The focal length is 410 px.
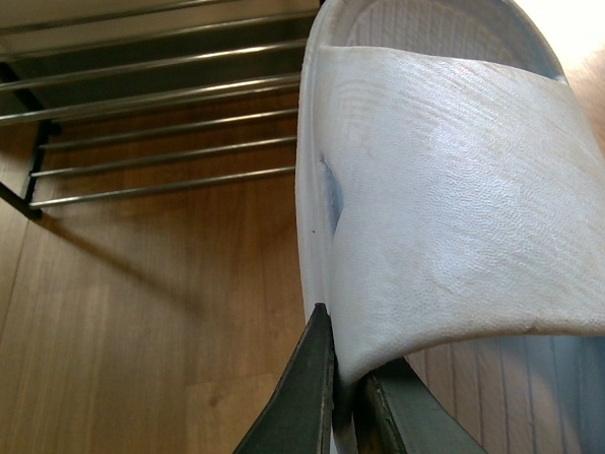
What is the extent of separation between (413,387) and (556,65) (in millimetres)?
141

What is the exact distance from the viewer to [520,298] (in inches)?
2.68

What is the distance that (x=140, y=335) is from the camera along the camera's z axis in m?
0.513

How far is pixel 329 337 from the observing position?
0.078 meters

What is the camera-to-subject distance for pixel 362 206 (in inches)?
3.33

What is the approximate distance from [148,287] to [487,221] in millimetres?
534

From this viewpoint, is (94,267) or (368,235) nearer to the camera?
(368,235)

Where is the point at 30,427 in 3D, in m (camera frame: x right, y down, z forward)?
(-0.313, 0.231, 0.467)

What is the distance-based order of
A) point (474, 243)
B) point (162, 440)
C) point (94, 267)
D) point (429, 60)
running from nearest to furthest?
point (474, 243) < point (429, 60) < point (162, 440) < point (94, 267)

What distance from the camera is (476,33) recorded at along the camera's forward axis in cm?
15.3

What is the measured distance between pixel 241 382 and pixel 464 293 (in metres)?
0.458

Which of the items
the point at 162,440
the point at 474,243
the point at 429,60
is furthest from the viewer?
the point at 162,440

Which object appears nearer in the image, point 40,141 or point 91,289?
point 91,289

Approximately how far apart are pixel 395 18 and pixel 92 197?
1.880ft

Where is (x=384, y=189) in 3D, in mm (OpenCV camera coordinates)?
(17, -8, 83)

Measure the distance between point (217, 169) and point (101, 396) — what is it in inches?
13.72

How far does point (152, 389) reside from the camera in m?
0.481

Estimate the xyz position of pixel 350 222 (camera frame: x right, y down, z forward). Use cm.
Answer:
(1.0, -0.1, 8.6)

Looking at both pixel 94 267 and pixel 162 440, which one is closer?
pixel 162 440

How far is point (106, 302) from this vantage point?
0.535m

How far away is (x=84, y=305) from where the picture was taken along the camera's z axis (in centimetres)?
53.5

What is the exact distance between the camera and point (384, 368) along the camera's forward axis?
7.0 centimetres

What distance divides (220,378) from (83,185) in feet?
1.231
